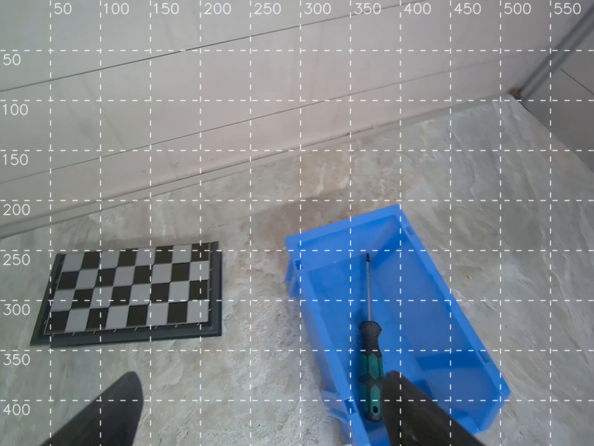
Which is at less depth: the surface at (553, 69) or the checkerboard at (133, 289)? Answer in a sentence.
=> Of the two, the surface at (553, 69) and the checkerboard at (133, 289), the one nearest the camera is the checkerboard at (133, 289).
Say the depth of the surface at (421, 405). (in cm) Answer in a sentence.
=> Relative to the camera, the surface at (421, 405) sits at a depth of 7.6 centimetres.
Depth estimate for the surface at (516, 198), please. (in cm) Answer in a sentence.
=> The image puts the surface at (516, 198) at a depth of 48.9 centimetres.
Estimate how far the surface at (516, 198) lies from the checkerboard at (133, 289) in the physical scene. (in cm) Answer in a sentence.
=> The distance separating the checkerboard at (133, 289) and the surface at (516, 198) is roughly 63.2 centimetres.
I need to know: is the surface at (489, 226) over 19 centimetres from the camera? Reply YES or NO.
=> YES.
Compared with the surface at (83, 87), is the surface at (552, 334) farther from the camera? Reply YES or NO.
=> YES.
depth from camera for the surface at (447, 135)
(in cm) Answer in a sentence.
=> The range from the camera to the surface at (447, 135) is 55.2 centimetres.
